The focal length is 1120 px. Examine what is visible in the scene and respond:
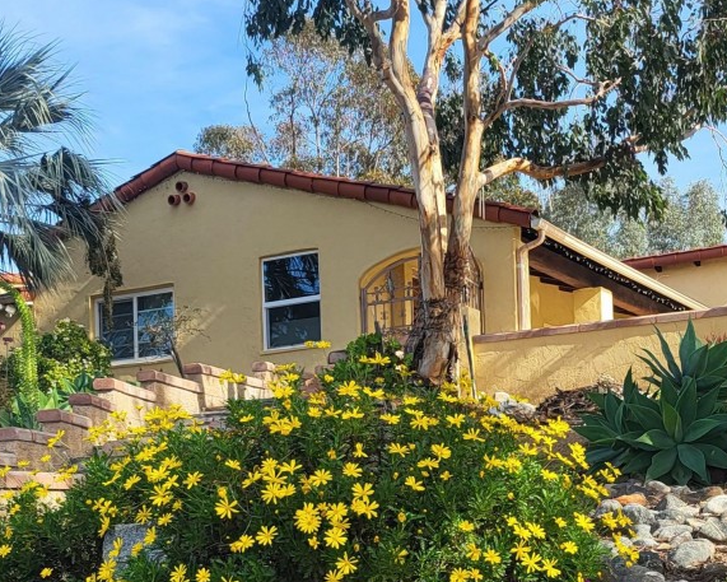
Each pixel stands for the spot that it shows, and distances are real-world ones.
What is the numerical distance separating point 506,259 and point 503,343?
201 centimetres

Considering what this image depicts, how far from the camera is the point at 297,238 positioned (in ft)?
56.0

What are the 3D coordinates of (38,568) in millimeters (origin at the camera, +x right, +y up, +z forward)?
(-1824, -1560, 6222)

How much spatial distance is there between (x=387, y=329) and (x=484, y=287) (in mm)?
1540

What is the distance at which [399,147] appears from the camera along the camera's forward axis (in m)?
29.9

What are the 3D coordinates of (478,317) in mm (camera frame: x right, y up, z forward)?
(1577, -368, 15491)

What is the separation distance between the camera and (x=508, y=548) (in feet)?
16.8

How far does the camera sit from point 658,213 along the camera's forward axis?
51.5ft

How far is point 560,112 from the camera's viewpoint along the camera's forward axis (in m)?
15.5

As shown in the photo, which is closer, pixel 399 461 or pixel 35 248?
pixel 399 461

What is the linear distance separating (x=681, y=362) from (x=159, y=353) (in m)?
10.1

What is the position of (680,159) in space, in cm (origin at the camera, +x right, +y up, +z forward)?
(418, 173, 1492)

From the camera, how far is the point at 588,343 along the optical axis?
13243 mm

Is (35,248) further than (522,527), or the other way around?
(35,248)

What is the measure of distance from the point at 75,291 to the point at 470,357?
795 centimetres

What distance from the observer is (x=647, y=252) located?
4112cm

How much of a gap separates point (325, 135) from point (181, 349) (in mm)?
14023

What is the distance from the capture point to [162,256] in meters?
18.2

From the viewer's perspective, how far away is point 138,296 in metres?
18.5

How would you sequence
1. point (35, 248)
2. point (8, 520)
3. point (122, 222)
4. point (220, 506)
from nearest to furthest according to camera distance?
point (220, 506) < point (8, 520) < point (35, 248) < point (122, 222)

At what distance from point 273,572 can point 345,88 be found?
85.7 ft

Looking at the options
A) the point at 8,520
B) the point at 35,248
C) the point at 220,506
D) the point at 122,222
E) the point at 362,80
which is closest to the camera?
the point at 220,506

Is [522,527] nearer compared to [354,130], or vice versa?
[522,527]
